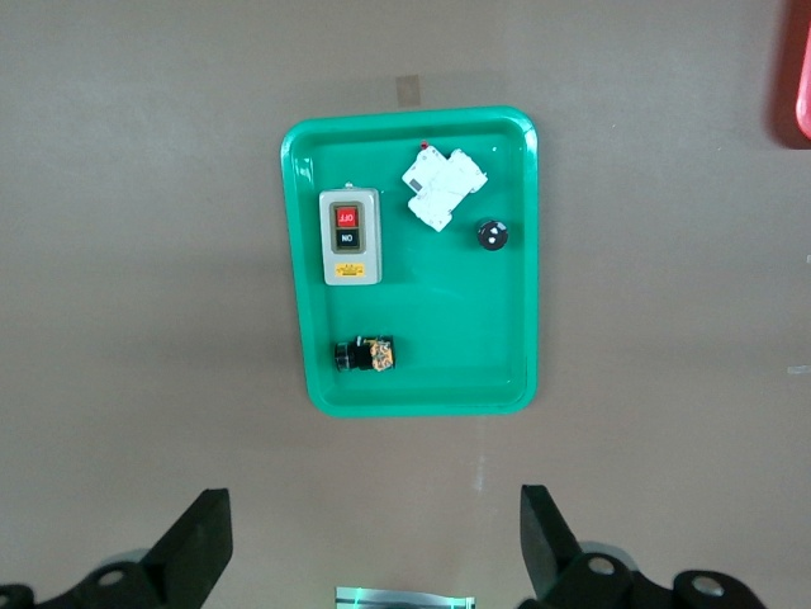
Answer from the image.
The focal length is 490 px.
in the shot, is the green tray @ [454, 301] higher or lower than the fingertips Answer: higher
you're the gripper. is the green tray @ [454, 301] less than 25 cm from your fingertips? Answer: no
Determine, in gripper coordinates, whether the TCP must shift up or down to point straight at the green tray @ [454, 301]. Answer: up
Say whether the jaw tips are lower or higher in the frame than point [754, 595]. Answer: higher
